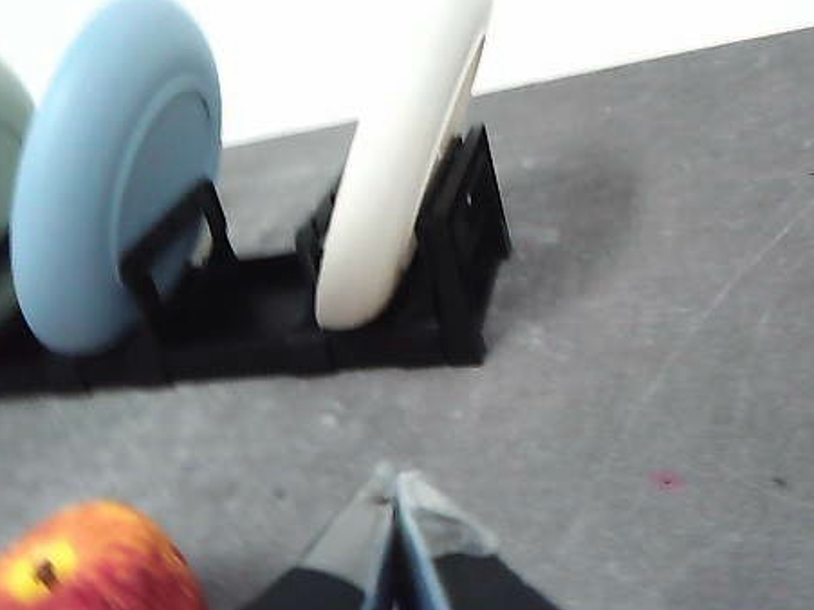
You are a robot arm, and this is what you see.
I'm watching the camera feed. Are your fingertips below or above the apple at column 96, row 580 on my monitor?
Above.
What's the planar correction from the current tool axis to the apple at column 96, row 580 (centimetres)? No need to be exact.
Left: 9 cm; down: 8 cm.
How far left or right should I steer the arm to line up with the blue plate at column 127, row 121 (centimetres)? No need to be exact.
Left: 12 cm.
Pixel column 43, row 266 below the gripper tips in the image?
No.
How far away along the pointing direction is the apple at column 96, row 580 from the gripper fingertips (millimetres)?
Around 81 mm.
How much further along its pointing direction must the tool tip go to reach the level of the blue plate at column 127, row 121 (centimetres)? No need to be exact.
Around 25 cm.
